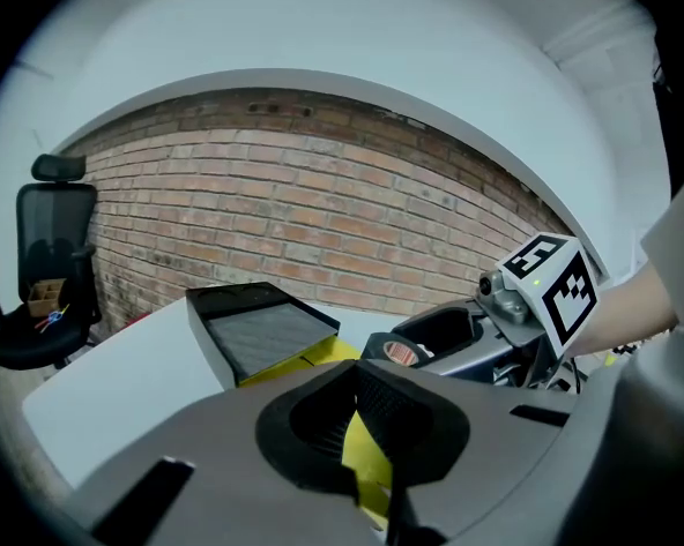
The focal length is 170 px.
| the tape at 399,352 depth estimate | 16.7 centimeters |
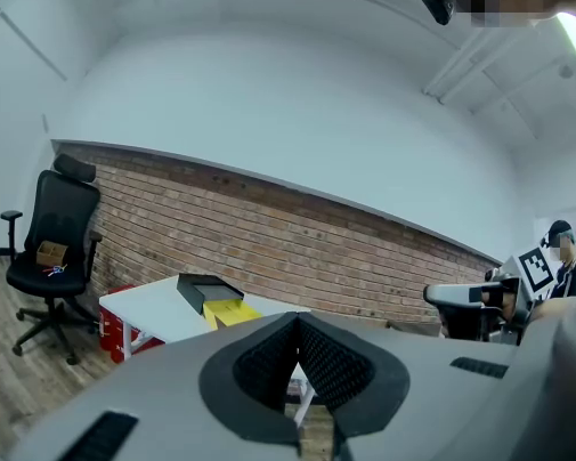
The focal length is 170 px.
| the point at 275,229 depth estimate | 103.0 centimeters |
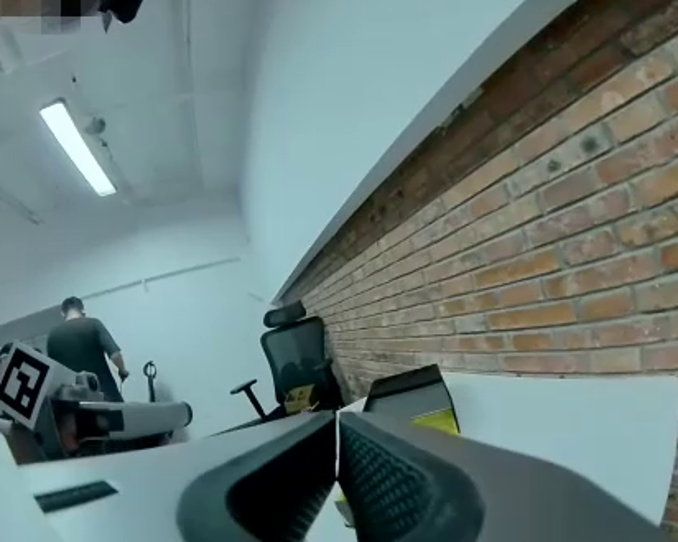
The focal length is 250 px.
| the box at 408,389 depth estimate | 58.3 centimeters |
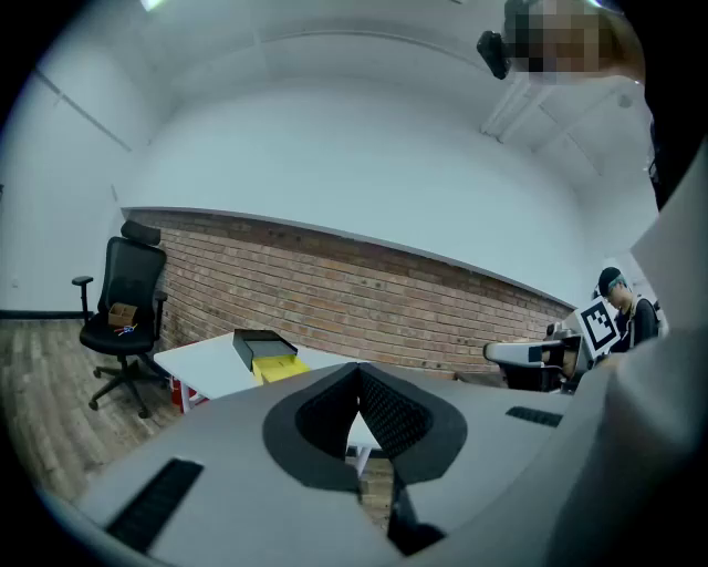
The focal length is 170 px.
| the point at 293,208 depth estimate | 84.6 centimeters |
